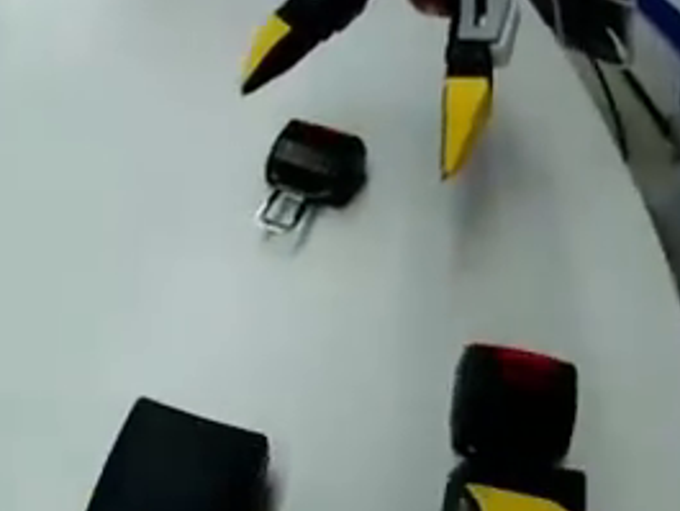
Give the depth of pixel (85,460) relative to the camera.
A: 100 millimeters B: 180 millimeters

B: 180 millimeters

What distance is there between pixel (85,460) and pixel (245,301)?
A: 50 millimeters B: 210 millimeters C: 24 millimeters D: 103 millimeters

D: 103 millimeters

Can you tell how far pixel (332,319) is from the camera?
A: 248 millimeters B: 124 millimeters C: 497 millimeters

A: 248 millimeters

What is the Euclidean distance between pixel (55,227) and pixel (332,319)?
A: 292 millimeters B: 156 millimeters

B: 156 millimeters

